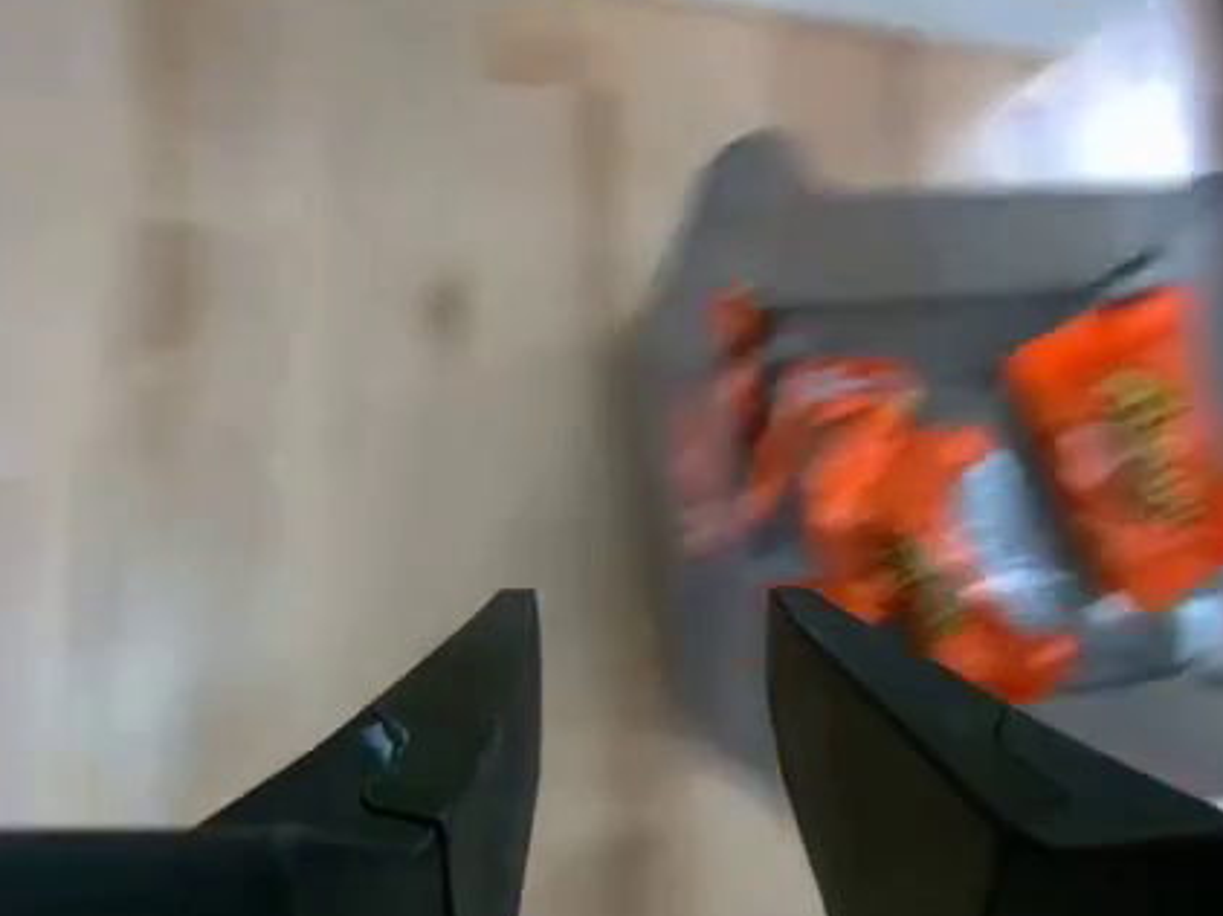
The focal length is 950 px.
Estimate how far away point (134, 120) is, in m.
0.23
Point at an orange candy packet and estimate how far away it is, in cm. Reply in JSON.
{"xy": [1175, 514], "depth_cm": 25.9}
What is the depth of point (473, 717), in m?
0.07
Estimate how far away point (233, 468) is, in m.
0.22
